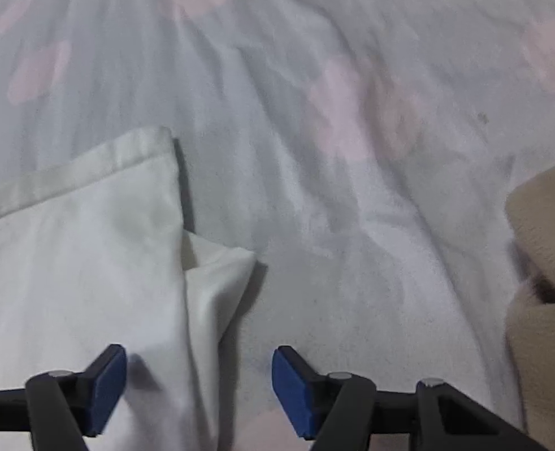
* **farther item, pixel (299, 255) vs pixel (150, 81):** pixel (150, 81)
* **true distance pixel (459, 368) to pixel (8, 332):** 7.4 in
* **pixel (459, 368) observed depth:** 4.8 in
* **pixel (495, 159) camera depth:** 6.1 in
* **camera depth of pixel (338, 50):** 7.8 in
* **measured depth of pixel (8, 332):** 6.5 in
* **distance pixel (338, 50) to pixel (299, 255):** 4.3 in
